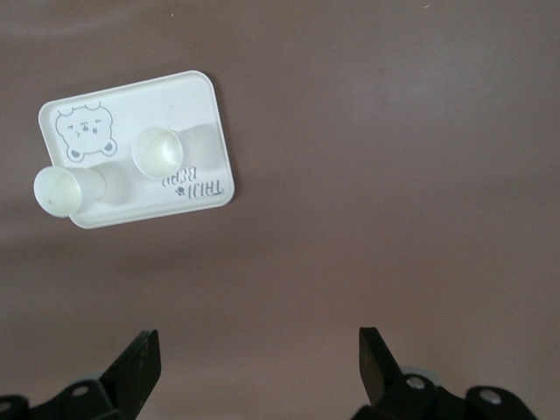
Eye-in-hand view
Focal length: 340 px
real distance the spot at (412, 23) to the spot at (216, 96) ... 32 cm
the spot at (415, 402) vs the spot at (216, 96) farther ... The spot at (216, 96)
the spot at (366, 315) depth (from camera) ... 61 cm
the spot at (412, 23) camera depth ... 50 cm
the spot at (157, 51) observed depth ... 54 cm
